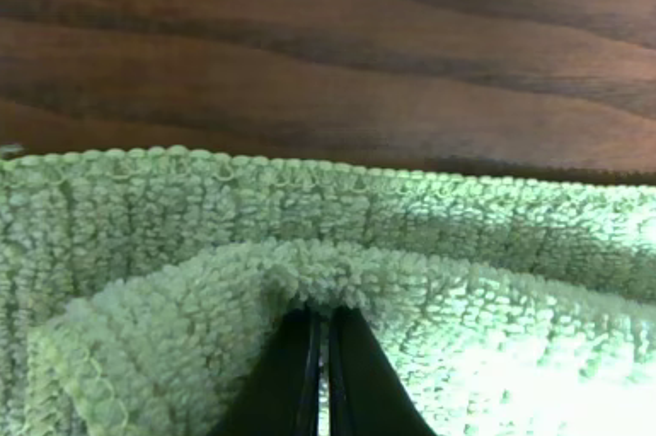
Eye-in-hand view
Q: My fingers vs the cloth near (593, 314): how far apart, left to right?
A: 5.3 cm to the right.
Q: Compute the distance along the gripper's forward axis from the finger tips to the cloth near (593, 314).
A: Estimated 0.9 cm.
